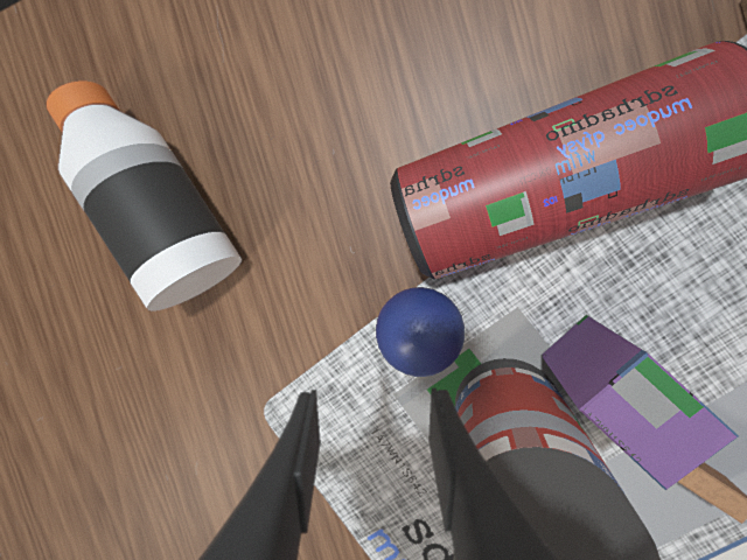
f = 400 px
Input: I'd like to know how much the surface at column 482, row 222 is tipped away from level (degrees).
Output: 20
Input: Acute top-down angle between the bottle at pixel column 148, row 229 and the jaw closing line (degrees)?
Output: 57
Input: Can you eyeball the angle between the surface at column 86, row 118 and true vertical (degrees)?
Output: 49
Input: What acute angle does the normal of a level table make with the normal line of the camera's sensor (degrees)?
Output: 13
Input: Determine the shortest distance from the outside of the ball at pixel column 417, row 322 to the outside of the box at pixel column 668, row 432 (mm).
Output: 40
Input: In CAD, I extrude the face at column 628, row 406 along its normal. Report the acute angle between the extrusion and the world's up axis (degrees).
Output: 0
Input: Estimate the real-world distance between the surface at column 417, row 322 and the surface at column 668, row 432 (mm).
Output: 95
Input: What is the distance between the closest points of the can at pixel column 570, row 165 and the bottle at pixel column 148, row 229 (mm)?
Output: 89
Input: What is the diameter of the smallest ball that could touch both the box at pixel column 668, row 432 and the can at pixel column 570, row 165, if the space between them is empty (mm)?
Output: 42
